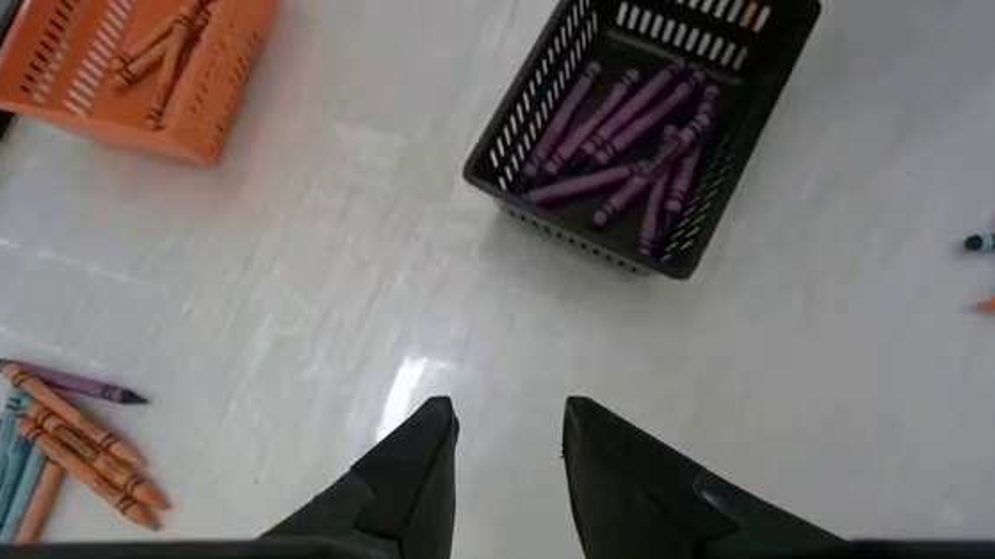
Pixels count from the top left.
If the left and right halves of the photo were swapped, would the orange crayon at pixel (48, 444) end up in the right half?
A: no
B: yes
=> B
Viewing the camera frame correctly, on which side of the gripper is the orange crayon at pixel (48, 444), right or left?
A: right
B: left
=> B
